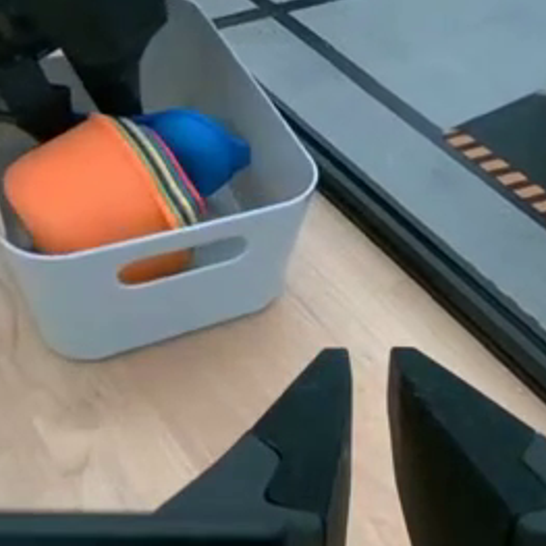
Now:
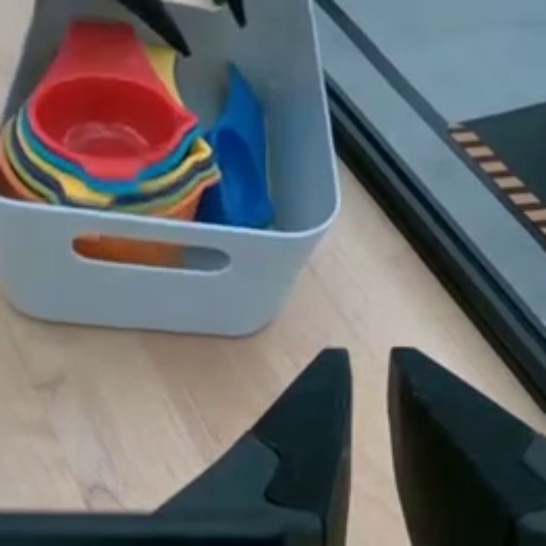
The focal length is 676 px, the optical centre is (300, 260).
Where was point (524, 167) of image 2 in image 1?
[524, 160]
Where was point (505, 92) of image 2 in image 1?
[493, 89]
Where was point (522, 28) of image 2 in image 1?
[499, 23]
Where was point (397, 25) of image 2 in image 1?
[376, 43]
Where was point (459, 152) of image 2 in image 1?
[458, 156]
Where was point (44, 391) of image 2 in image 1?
[71, 477]
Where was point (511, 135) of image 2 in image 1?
[506, 131]
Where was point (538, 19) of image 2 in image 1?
[514, 12]
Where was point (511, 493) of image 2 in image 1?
on the gripper
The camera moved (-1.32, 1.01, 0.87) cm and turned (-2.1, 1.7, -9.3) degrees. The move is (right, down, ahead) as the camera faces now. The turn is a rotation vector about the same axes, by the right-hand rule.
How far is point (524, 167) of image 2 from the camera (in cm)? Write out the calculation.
Match in image 1: (524, 160)
Lens distortion: small
Without the rotation = (524, 160) rotated by (2.1, -1.7, 9.3) degrees = (518, 172)
Shift in x = 518 - 524 = -6 px, too small to triangulate
Depth by eye ≈ 184.1 cm
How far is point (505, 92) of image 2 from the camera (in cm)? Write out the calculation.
Match in image 1: (493, 89)
Lens distortion: small
Without the rotation = (493, 89) rotated by (2.1, -1.7, 9.3) degrees = (500, 96)
Shift in x = 500 - 505 = -5 px, too small to triangulate
Depth by eye ≈ 206.8 cm
